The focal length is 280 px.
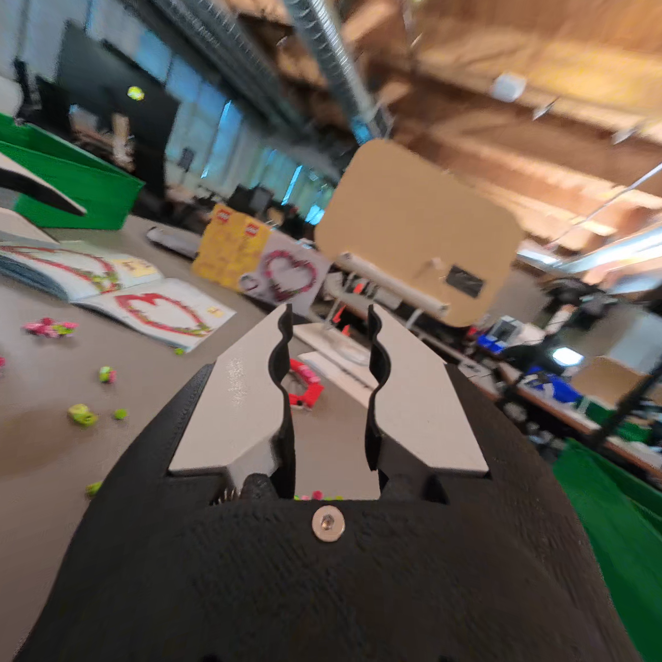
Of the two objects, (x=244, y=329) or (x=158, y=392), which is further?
(x=244, y=329)

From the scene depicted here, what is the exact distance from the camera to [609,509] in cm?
26.3

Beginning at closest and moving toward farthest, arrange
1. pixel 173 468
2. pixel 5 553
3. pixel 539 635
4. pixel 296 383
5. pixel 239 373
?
1. pixel 539 635
2. pixel 173 468
3. pixel 239 373
4. pixel 5 553
5. pixel 296 383

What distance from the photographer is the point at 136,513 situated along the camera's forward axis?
5.5 cm

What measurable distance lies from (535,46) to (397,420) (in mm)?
4133

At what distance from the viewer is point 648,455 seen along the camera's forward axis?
1.43 metres

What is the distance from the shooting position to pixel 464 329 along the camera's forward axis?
328.2 centimetres

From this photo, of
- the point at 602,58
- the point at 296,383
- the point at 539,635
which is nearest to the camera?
the point at 539,635

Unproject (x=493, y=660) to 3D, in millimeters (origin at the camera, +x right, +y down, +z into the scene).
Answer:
(21, 43, 37)

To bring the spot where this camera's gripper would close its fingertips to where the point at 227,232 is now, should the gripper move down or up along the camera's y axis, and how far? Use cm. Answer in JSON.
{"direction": "up", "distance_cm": 17.1}

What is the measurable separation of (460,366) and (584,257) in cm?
472.0

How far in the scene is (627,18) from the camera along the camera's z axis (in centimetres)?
213.8

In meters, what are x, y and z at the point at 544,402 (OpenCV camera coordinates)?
(1.069, 0.360, 1.392)

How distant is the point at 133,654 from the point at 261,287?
0.57m

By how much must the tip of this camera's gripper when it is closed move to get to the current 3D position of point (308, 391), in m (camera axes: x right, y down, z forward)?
(-0.027, 0.087, 0.184)

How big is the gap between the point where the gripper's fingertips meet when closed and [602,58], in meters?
4.00

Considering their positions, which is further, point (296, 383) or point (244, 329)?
point (244, 329)

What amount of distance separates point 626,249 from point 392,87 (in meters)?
4.08

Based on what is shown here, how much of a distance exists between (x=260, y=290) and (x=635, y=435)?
2.15 m

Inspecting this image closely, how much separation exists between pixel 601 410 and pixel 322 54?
13.337ft

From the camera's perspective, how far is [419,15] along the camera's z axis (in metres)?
3.00

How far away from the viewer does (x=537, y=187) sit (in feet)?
15.24

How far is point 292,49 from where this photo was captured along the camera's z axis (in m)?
4.67

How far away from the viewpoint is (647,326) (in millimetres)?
4949

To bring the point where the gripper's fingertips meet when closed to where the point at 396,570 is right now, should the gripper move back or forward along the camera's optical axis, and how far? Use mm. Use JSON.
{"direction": "back", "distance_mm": 109}

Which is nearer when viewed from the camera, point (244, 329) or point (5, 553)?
point (5, 553)

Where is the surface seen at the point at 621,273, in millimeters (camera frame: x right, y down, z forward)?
(5155, -1024, 4923)
